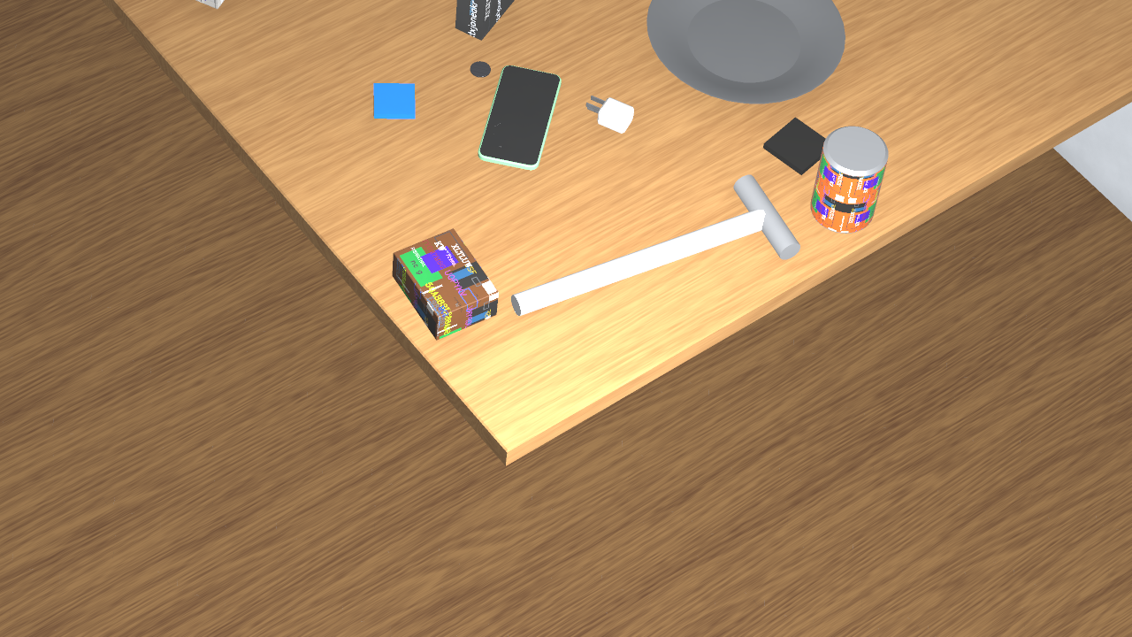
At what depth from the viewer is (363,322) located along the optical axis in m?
4.323

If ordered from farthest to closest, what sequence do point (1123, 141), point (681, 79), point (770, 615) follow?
point (1123, 141) > point (770, 615) > point (681, 79)

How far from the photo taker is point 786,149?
11.053 feet

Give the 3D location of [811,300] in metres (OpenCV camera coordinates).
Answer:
(0.376, -0.028, 4.413)

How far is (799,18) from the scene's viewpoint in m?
3.500

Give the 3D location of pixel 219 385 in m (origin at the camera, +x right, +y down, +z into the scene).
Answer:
(-0.508, 0.098, 4.234)

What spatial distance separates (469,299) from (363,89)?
36.2 cm

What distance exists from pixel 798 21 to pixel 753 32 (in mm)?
59

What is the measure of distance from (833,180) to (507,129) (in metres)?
0.391

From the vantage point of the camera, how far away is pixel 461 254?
319.4cm

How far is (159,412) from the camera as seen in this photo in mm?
4196

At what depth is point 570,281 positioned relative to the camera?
10.515ft

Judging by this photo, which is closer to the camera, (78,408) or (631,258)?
(631,258)

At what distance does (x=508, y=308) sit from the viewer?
320.8cm

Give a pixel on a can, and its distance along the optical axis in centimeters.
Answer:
[849,179], 322.9 centimeters

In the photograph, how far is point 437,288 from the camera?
3163 mm

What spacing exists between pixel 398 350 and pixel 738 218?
112.2 cm

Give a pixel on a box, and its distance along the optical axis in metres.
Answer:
[445, 284], 3.167 metres

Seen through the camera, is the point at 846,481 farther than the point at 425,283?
Yes
